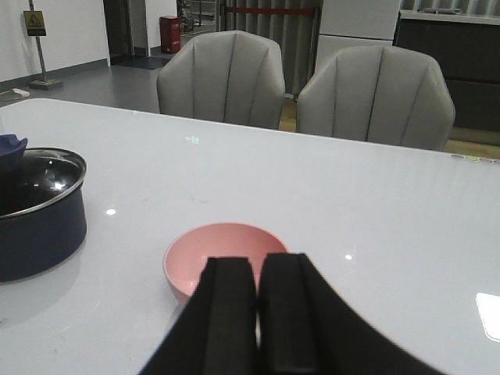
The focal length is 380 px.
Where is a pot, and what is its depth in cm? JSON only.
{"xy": [42, 212], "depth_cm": 42.2}
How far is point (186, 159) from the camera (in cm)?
76.6
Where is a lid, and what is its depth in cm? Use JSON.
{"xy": [49, 173], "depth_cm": 48.6}
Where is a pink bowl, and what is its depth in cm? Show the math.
Pixel: (217, 240)
Opposite edges: (164, 271), (282, 243)
Span in pixels = √((282 - 164)² + (271 - 243)²) = 121 px
Real span ≈ 13.2 cm
Depth = focal length × real span / span in pixels = 380 × 13.2 / 121 = 41.5 cm
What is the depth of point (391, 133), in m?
1.27
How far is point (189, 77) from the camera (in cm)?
142.6
